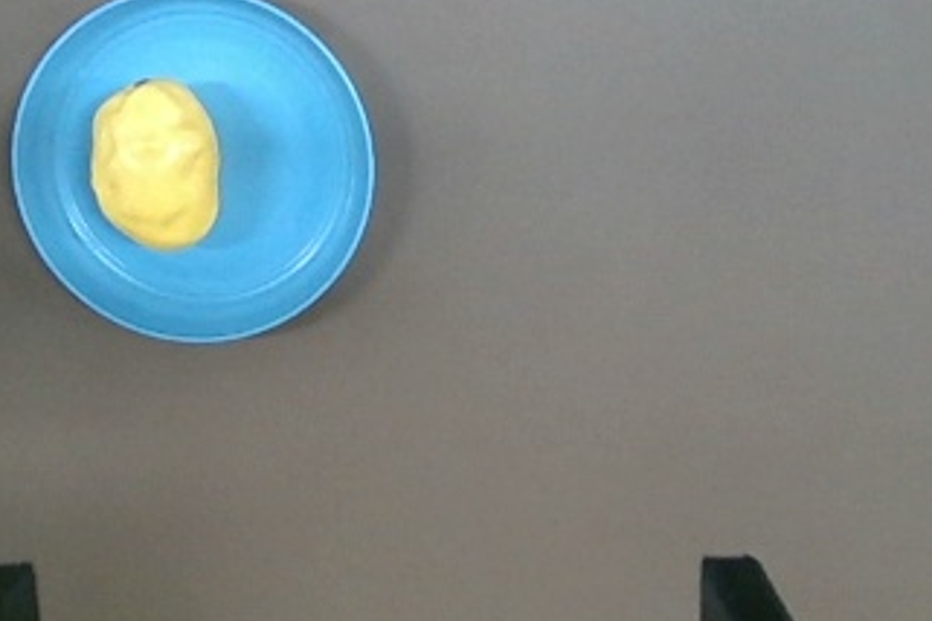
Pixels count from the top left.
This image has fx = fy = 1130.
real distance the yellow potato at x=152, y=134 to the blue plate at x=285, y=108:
7.8 cm
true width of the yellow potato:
6.4 cm
